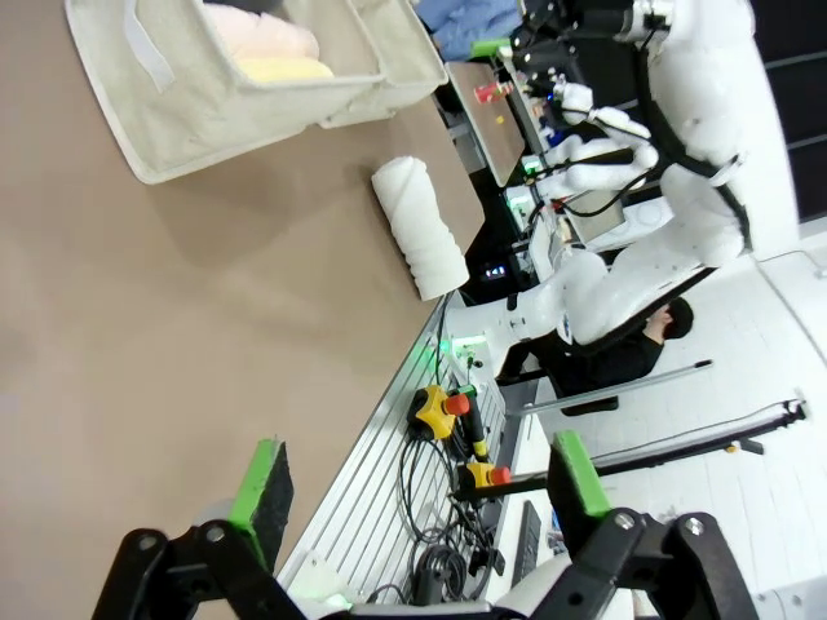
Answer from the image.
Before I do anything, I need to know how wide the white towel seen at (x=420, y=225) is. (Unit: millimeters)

73 millimeters wide.

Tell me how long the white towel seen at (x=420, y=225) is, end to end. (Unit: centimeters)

21 centimeters or so.

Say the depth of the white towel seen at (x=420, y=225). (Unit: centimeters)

The camera is 66 centimeters from the white towel seen at (x=420, y=225).

